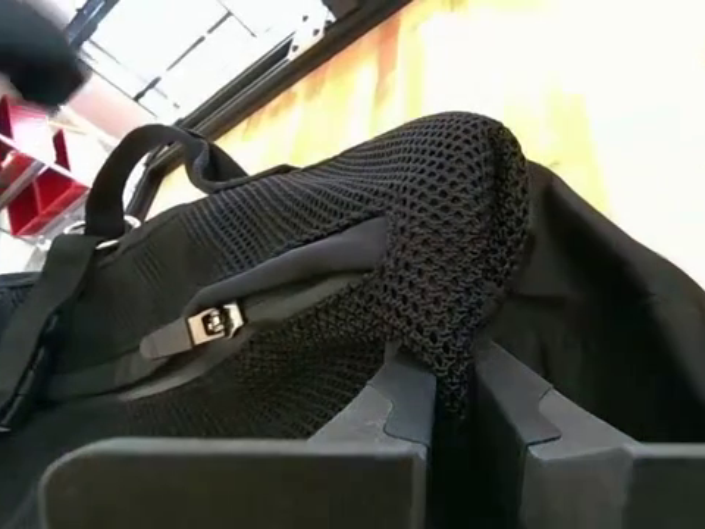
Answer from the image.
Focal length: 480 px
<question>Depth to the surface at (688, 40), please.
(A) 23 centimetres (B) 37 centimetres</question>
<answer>(A) 23 centimetres</answer>
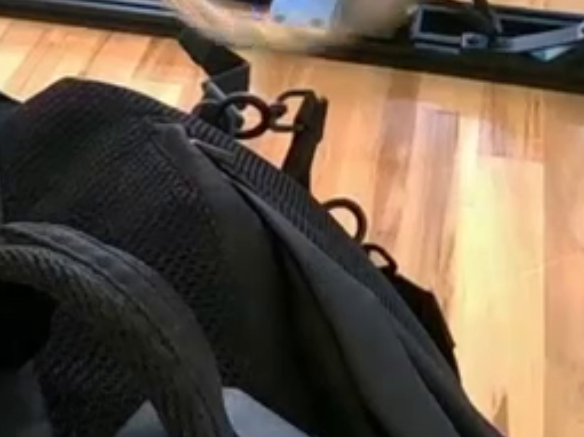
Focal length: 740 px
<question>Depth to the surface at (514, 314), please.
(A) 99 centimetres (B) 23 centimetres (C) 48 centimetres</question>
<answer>(C) 48 centimetres</answer>
